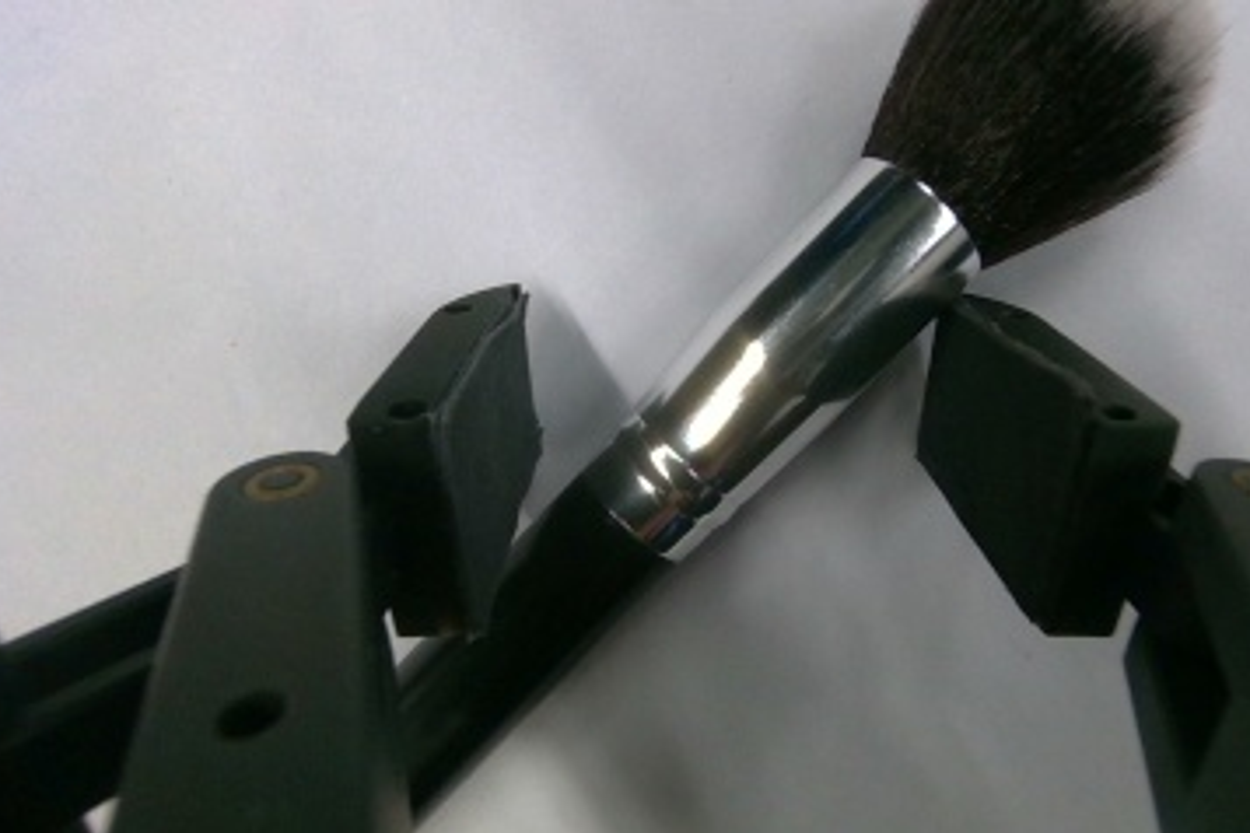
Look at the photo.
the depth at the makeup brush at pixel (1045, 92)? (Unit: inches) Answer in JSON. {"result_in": 3.2}
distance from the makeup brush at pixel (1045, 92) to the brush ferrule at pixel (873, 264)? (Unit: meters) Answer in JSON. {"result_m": 0.025}
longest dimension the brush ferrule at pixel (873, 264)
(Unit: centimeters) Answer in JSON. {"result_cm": 5.2}
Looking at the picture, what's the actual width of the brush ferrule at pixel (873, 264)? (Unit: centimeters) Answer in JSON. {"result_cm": 1.8}
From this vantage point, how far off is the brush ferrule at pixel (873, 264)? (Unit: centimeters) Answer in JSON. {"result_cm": 8.6}
